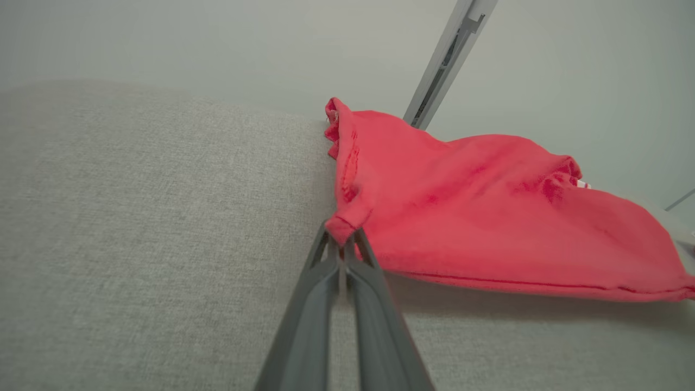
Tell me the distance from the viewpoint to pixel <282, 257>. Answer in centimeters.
approximately 16.3 cm
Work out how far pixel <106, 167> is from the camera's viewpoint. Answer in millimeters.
approximately 178 mm
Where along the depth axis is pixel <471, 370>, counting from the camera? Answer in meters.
approximately 0.145 m
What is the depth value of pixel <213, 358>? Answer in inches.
approximately 4.7 in
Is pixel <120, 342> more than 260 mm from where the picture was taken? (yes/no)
no
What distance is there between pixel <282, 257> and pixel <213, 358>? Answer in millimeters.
approximately 62 mm
